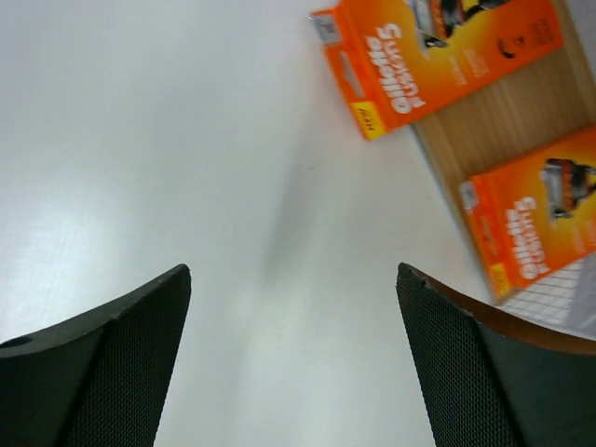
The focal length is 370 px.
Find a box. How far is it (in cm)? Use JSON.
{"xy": [531, 207], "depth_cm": 29.3}
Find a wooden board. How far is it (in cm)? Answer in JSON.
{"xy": [543, 101], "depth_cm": 32.5}
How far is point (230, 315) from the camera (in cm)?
27.5
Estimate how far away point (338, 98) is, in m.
0.29
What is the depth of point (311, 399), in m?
0.29
